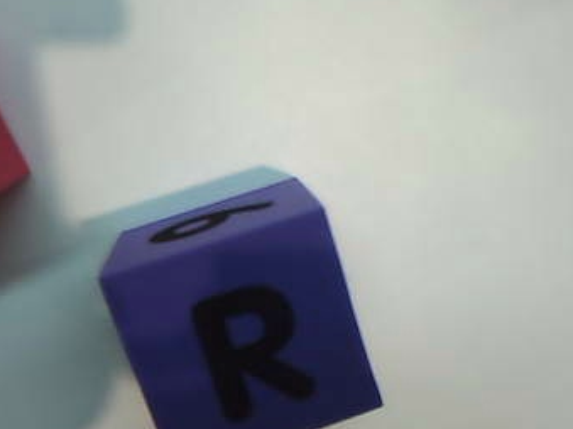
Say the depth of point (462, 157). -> 0.222 meters
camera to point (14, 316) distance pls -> 0.216 meters
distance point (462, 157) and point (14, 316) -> 0.134 meters
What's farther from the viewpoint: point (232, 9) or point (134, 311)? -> point (232, 9)
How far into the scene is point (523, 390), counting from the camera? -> 0.237 meters
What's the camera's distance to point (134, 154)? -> 0.211 meters
